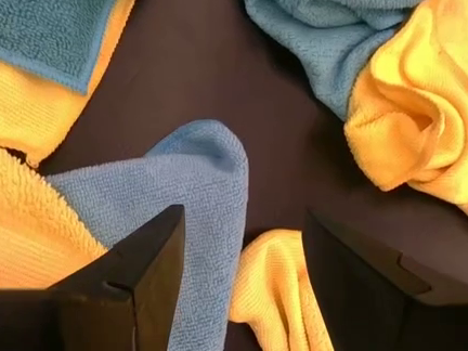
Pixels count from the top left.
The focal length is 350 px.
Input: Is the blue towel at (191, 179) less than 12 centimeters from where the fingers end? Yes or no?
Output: Yes.
